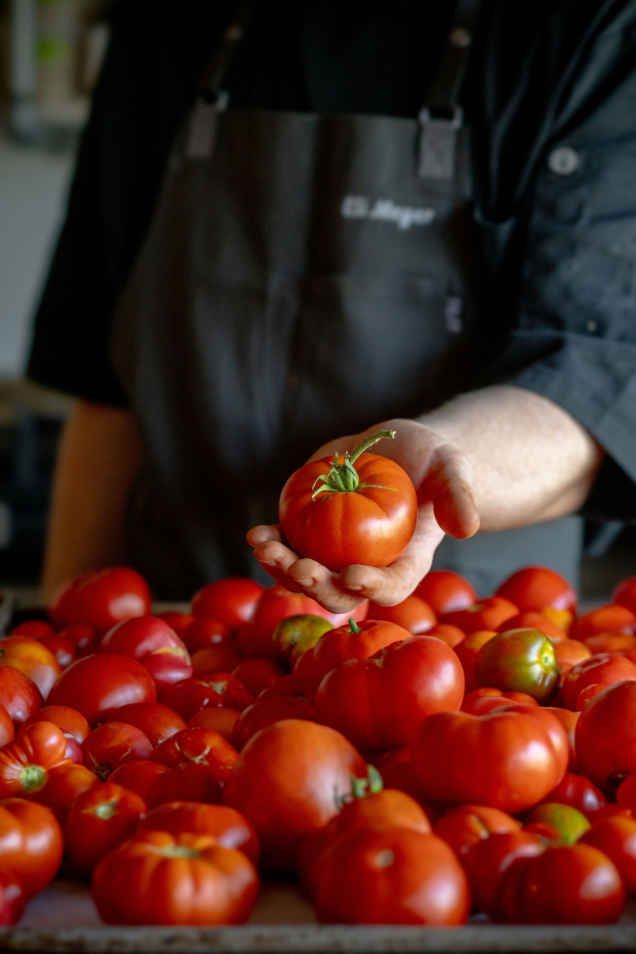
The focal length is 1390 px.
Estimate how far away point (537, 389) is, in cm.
117.0
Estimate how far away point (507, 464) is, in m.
1.129
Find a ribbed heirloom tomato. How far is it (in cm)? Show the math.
Location: (349, 508)
Endpoints: (280, 521), (416, 497)
Apparent size = √((416 − 280)² + (521 − 497)²) = 138 px
True size ≈ 8.4 cm
Distance from the camera = focal length × true size ÷ apparent size = 1390 × 8.4 ÷ 138 = 84.6 cm
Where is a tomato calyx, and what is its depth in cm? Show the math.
Location: (347, 469)
Endpoints: (312, 499), (394, 430)
Apparent size = √((394 − 312)² + (499 − 430)²) = 107 px
True size ≈ 6.6 cm
Distance from the camera = focal length × true size ÷ apparent size = 1390 × 6.6 ÷ 107 = 85.7 cm
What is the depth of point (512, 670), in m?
0.831
